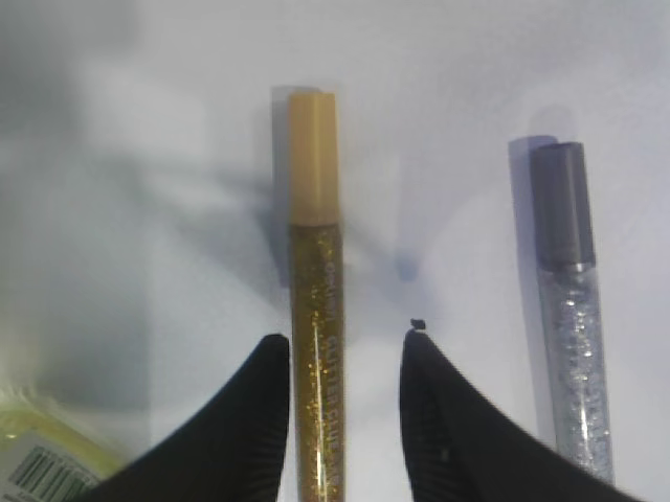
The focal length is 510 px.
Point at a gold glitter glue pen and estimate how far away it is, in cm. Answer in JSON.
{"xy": [312, 120], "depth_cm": 12.7}
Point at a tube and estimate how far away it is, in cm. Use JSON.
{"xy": [563, 235], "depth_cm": 13.4}
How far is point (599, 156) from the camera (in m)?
0.139
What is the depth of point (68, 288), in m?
0.142
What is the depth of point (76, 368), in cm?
14.7
